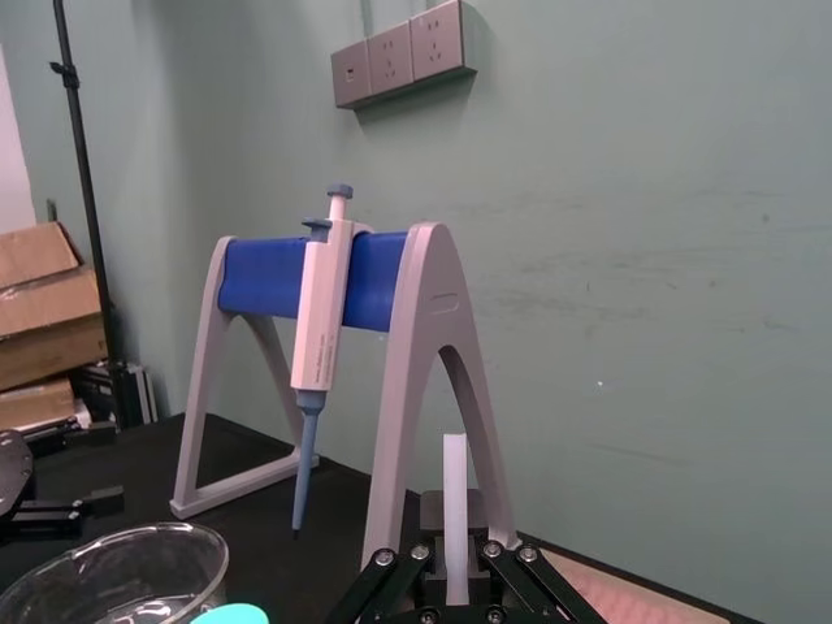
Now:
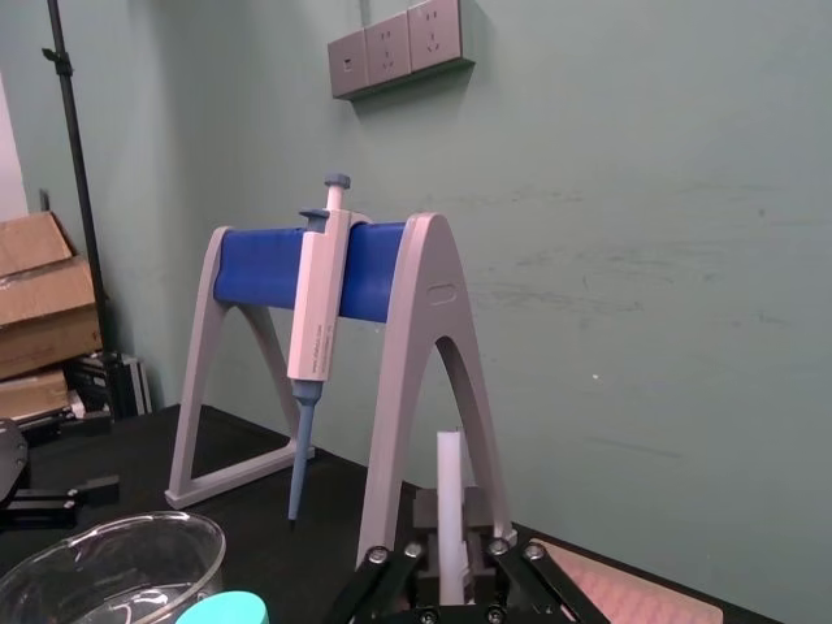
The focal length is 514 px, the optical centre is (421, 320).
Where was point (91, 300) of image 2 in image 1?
[97, 309]
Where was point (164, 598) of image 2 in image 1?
[167, 610]
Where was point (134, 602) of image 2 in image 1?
[137, 614]
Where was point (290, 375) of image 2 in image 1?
[294, 384]
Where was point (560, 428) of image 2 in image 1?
[566, 435]
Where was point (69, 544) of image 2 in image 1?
[73, 555]
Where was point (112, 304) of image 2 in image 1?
[118, 313]
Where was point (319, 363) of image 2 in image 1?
[322, 372]
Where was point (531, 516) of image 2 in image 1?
[538, 526]
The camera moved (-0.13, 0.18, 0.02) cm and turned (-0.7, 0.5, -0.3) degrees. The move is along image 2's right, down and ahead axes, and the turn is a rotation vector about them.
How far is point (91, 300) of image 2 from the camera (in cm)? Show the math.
Same point in image 1: (97, 309)
Lens distortion: small
Without the rotation = (97, 309) rotated by (0.7, -0.5, 0.3) degrees = (91, 301)
Disparity in y = 301 − 300 = 1 px, too small to triangulate
Depth ≈ 157.4 cm
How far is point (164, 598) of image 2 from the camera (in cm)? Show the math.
Same point in image 1: (167, 610)
Lens distortion: small
Without the rotation = (167, 610) rotated by (0.7, -0.5, 0.3) degrees = (162, 602)
Disparity in y = 602 − 598 = 4 px, too small to triangulate
Depth ≈ 26.5 cm
